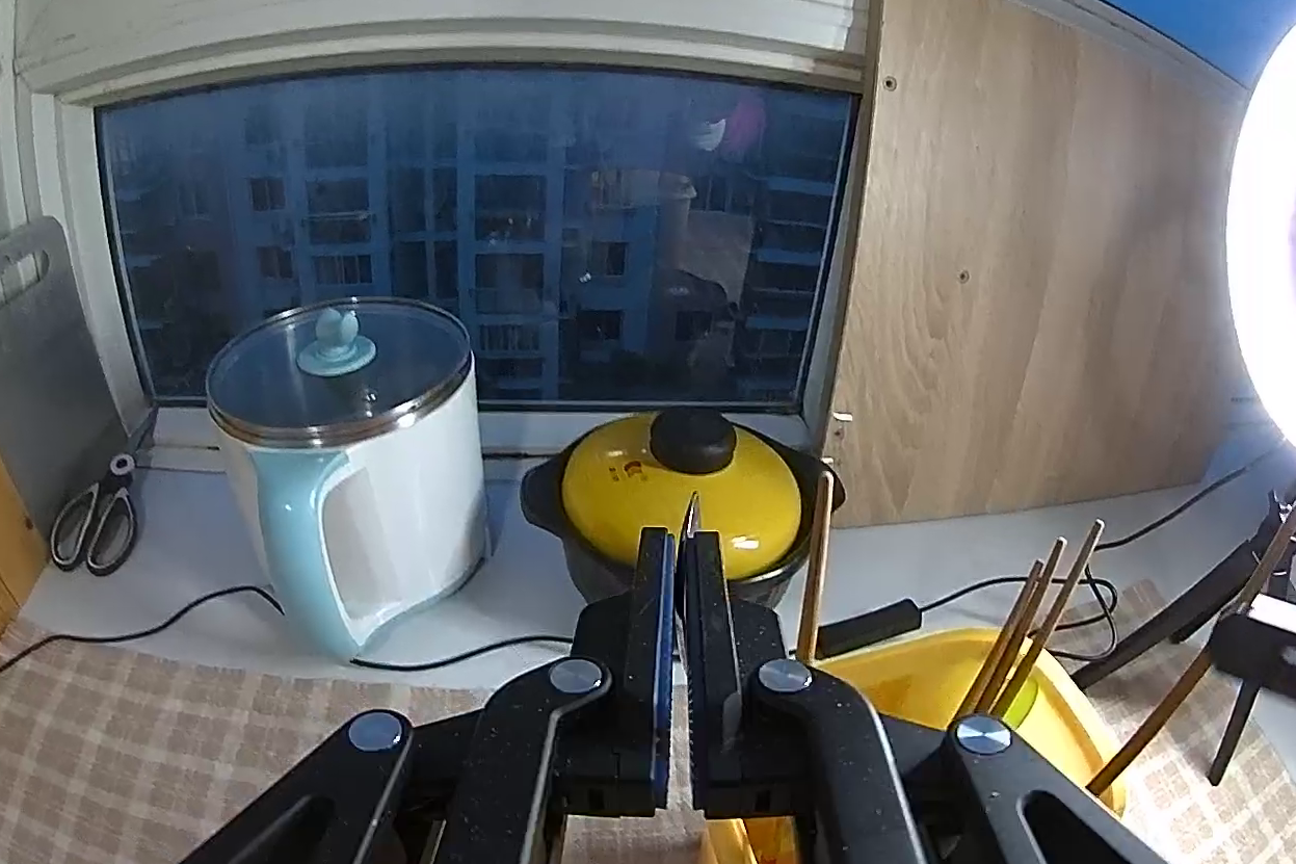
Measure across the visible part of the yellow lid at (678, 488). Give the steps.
Real size ≈ 14.1 cm
Endpoints: (563, 472), (799, 506)
Size in pixels = sqrt((799 - 563)^2 + (506 - 472)^2) = 238 px
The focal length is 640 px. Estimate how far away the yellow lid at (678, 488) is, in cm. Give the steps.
Depth = focal length * real size / size in pixels = 640 * 14.1 / 238 = 37.9 cm
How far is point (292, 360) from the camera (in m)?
0.33
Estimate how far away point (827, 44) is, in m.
0.36
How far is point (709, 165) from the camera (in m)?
0.46
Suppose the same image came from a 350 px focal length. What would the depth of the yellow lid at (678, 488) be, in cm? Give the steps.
Depth = focal length * real size / size in pixels = 350 * 14.1 / 238 = 20.7 cm
